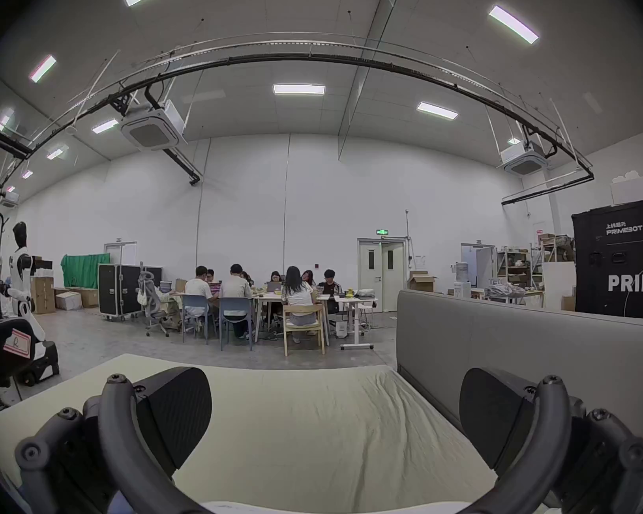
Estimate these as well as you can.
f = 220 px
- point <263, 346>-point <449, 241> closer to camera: point <263, 346>
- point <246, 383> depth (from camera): 3.6 feet
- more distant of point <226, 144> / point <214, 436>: point <226, 144>
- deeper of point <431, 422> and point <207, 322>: point <207, 322>
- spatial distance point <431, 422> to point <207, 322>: 11.5 feet
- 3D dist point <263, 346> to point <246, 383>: 7.6 feet
